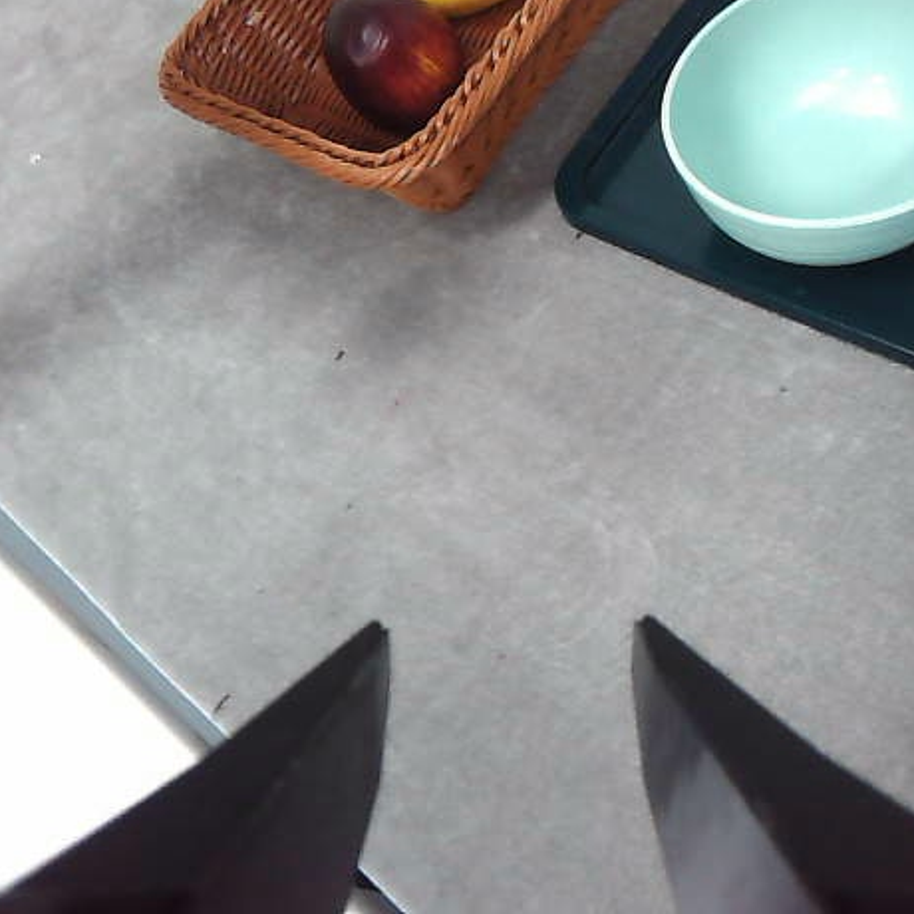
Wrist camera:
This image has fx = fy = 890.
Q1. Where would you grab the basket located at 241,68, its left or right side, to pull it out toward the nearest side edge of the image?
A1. left

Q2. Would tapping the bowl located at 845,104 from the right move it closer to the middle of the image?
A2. yes

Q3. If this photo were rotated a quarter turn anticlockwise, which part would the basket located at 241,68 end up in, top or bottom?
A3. bottom

